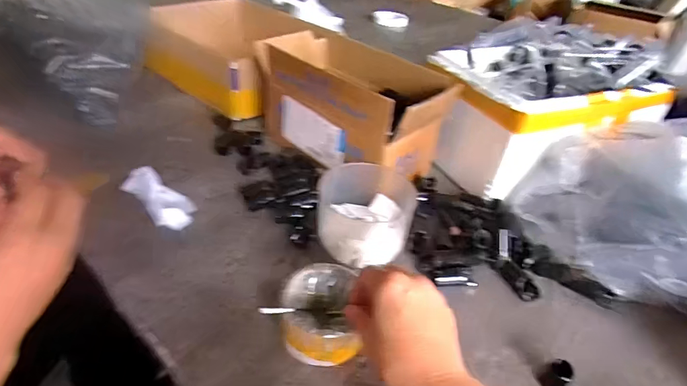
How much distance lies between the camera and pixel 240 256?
503 millimetres

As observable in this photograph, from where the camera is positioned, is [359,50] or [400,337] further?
[359,50]

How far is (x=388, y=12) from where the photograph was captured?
54.01 inches

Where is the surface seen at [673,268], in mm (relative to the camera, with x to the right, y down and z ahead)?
(369, 85, 471)

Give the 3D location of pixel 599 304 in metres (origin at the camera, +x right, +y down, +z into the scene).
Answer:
(0.296, 0.129, 0.486)

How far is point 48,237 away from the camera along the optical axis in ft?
1.061

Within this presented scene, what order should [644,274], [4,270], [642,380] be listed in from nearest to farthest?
1. [4,270]
2. [642,380]
3. [644,274]

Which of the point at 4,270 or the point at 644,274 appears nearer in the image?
the point at 4,270

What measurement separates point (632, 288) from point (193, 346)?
0.480 metres

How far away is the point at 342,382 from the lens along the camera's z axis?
1.267 ft

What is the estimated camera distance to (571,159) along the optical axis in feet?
1.745

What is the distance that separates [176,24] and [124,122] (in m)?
0.307

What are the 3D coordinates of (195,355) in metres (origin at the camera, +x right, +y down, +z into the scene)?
(-0.140, 0.154, 0.399)

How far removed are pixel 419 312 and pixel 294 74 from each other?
0.402 metres

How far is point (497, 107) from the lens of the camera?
1.773 feet

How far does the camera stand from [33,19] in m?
0.685

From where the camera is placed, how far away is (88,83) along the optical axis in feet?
2.251

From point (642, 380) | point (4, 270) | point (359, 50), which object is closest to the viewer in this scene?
point (4, 270)

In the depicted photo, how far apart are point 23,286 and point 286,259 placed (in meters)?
0.256

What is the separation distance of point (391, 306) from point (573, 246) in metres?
0.321

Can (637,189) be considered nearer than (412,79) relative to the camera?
Yes

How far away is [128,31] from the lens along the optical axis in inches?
30.03

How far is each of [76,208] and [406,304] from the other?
0.278 metres
